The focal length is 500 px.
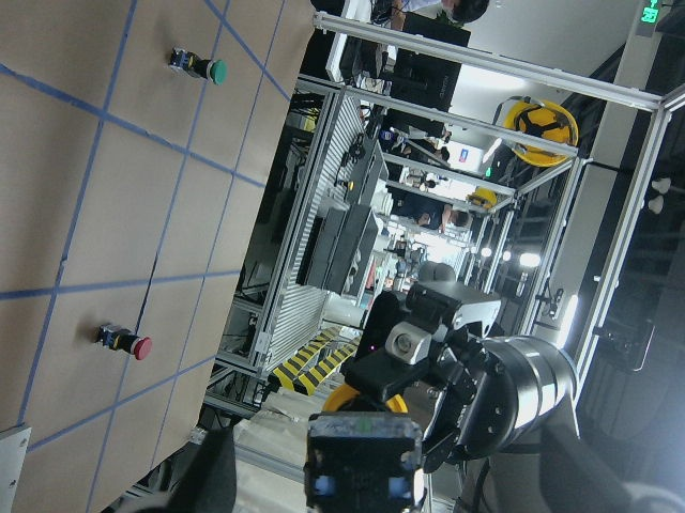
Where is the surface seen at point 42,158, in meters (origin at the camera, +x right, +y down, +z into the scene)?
(-0.353, -0.116, 0.576)

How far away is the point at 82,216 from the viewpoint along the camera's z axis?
0.675 meters

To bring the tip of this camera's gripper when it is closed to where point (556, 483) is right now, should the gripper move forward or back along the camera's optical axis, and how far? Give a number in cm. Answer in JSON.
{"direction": "back", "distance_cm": 2.3}

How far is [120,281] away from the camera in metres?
0.811

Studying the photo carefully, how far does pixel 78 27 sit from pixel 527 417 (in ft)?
2.018

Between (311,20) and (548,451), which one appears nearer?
(548,451)

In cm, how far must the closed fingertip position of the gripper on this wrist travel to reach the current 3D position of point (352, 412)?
10.8

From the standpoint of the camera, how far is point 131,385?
3.140 feet

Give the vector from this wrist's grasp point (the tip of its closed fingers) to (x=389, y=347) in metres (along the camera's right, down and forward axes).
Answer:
(0.011, -0.009, 0.111)

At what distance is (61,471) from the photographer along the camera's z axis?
2.670 ft

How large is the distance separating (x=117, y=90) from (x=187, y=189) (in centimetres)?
29.1

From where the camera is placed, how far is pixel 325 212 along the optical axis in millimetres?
2263

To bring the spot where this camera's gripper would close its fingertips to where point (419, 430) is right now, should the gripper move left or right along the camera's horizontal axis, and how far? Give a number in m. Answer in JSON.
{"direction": "right", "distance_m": 0.025}

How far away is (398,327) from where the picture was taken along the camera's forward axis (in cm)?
27.5

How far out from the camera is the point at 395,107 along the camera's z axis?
75.58 inches

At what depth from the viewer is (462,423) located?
0.323m

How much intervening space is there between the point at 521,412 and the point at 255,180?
1.048 meters

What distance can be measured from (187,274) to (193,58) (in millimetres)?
460

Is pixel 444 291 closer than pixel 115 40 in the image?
Yes

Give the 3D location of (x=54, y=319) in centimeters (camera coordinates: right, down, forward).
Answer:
(-40.1, 8.3, 68.2)

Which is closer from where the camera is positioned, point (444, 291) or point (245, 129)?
point (444, 291)

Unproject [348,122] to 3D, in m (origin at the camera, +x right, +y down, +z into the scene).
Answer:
(0.013, -0.603, 2.193)

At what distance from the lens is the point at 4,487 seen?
672 mm

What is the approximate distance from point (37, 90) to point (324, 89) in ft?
4.933

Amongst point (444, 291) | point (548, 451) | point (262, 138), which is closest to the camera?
point (548, 451)

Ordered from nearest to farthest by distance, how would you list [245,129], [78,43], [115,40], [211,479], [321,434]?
[211,479], [321,434], [78,43], [115,40], [245,129]

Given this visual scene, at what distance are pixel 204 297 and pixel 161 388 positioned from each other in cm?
22.5
